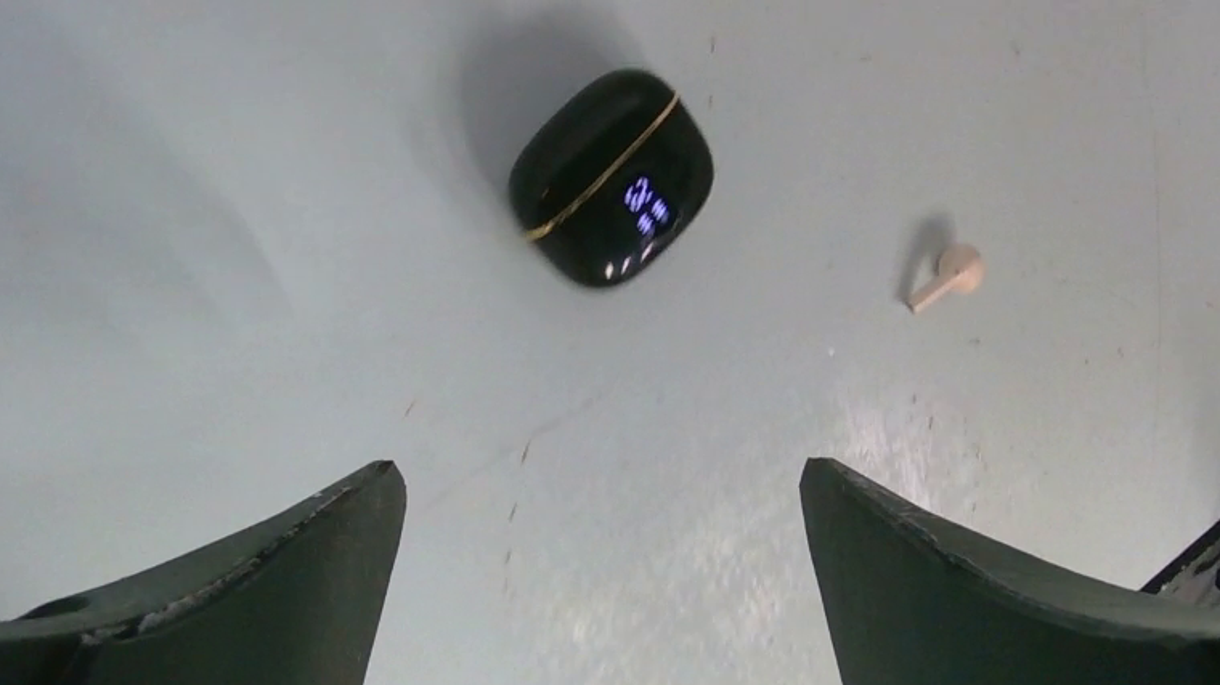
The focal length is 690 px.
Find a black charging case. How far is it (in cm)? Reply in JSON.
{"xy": [610, 177], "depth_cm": 16.5}
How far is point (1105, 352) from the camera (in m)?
0.33
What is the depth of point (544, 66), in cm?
17.5
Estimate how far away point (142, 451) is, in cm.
16.2
